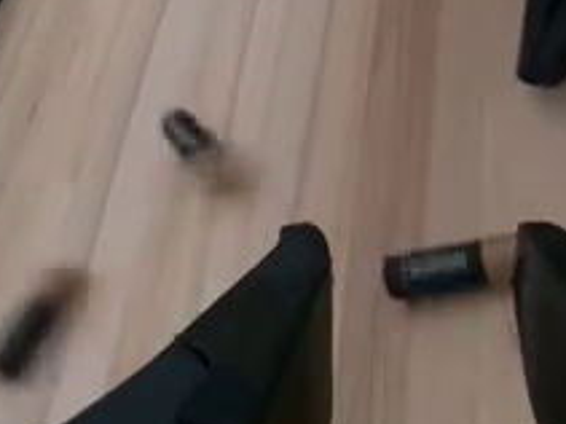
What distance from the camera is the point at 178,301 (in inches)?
12.70

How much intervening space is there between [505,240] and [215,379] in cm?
20.8

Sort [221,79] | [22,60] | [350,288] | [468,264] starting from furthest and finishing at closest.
[22,60] > [221,79] > [350,288] > [468,264]

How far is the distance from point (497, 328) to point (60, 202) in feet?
0.682

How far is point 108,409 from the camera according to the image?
0.219ft

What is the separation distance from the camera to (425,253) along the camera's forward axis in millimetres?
271

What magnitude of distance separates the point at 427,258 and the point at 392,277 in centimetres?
1.3

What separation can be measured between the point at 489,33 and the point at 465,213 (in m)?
0.075

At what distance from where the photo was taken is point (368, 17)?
34.9cm

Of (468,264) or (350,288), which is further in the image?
(350,288)

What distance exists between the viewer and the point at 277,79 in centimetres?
35.7

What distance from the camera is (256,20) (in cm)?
38.3

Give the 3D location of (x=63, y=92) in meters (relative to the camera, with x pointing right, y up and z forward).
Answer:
(-0.107, 0.059, 0.428)

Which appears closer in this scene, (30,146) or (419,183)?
(419,183)

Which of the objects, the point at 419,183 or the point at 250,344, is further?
the point at 419,183

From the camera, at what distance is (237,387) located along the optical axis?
0.224ft

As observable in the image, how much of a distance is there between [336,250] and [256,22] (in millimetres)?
131

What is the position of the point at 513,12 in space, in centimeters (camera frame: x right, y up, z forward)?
(8.6, 7.4, 31.2)

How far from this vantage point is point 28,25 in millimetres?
477

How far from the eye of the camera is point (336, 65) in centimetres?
34.3

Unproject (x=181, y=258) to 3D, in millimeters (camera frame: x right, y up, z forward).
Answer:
(-38, -17, 333)

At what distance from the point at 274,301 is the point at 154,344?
0.795 feet

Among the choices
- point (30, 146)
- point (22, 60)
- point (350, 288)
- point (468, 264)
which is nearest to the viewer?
point (468, 264)
